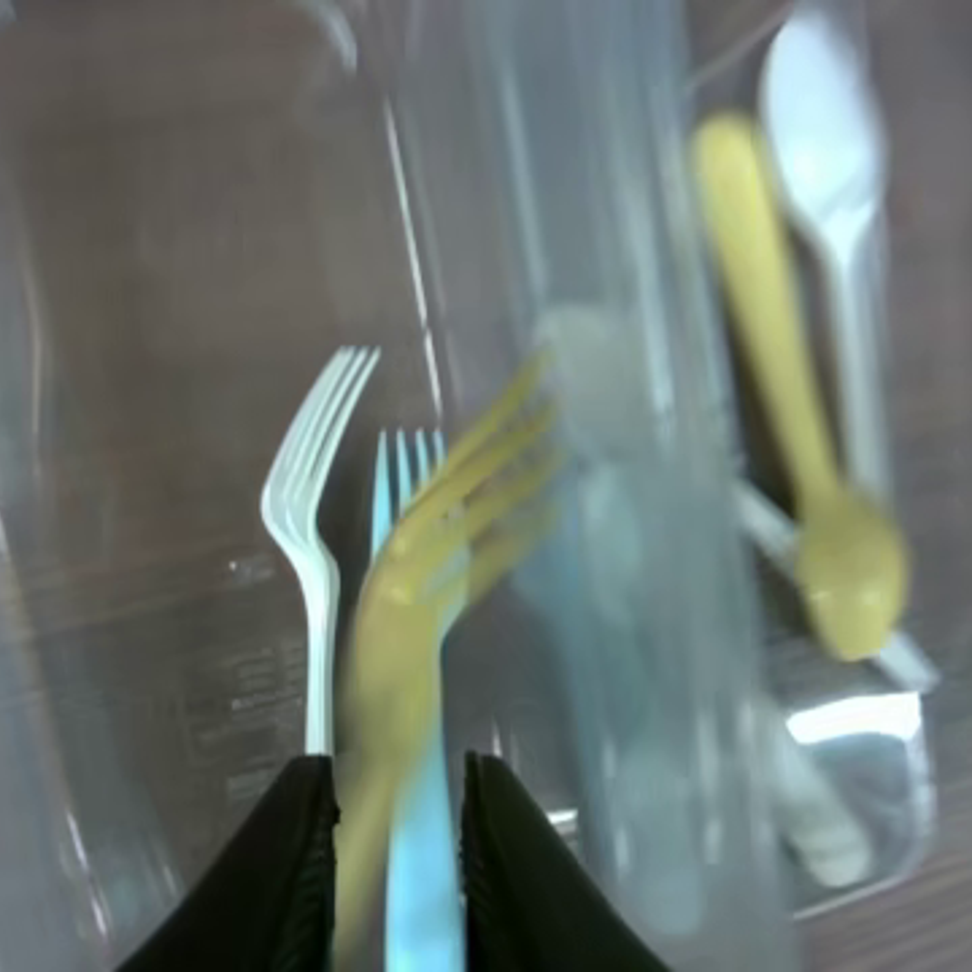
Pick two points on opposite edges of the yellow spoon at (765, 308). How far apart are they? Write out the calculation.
Actual size ≈ 15.8 cm
Edge pixels: (704, 124), (879, 649)
Apparent size = √((879 − 704)² + (649 − 124)²) = 553 px
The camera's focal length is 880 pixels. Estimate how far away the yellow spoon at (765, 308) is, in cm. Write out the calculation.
Depth = focal length × actual size / apparent size = 880 × 15.8 / 553 = 25.1 cm
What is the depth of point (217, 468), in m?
0.219
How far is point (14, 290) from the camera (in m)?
0.204
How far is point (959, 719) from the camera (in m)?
0.282
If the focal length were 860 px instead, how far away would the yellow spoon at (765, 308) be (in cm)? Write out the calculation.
Depth = focal length × actual size / apparent size = 860 × 15.8 / 553 = 24.6 cm
